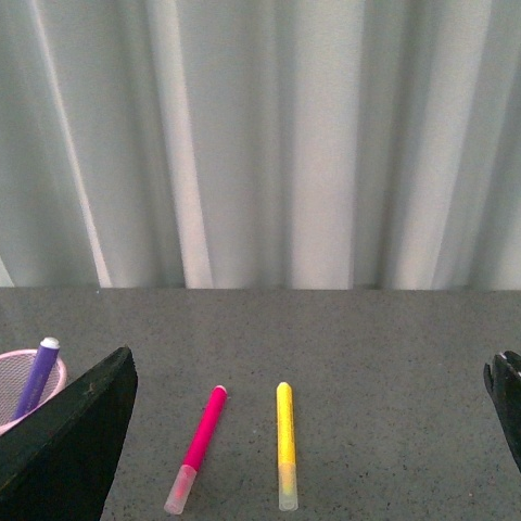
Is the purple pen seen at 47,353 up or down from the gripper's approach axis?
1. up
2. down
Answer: 2
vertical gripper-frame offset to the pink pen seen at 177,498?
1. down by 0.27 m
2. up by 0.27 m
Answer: 1
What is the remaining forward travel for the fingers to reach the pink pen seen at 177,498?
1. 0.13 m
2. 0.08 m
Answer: 1
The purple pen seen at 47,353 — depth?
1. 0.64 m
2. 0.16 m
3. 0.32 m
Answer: 3
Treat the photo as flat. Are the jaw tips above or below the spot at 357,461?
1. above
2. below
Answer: 1
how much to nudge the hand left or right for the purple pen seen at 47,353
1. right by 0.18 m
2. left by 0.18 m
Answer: 2
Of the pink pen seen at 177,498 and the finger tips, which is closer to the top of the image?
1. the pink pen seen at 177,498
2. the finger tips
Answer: 2
